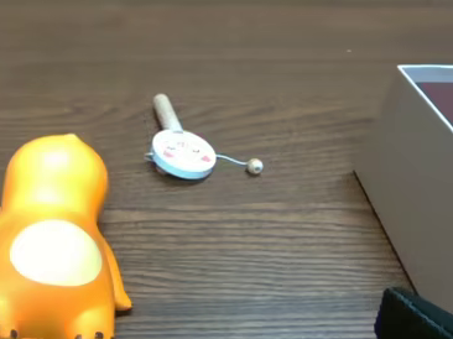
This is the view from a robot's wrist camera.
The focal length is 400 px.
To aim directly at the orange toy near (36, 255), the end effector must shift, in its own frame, down.
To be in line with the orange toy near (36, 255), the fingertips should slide 6.1 centimeters left.
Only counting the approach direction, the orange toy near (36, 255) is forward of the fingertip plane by 6.0 centimeters.
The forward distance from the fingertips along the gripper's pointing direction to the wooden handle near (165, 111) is 25.6 centimeters.
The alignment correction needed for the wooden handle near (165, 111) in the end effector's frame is 1.7 centimeters left and 4.4 centimeters down.
